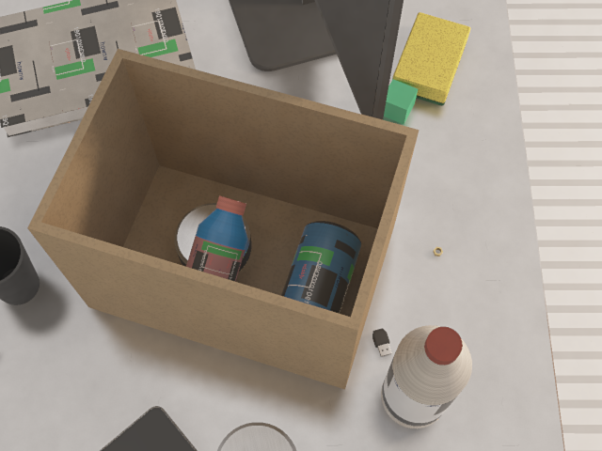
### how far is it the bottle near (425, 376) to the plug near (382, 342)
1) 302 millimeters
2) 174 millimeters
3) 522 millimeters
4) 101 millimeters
2) 174 millimeters

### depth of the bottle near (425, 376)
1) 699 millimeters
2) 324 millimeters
1) 699 millimeters

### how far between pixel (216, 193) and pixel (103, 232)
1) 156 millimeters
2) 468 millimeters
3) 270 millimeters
1) 156 millimeters

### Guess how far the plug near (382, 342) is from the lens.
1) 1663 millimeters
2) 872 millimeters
2) 872 millimeters

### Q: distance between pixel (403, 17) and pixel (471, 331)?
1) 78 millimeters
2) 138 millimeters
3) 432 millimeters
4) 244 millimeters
3) 432 millimeters

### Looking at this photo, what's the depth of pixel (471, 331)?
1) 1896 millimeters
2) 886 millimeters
2) 886 millimeters

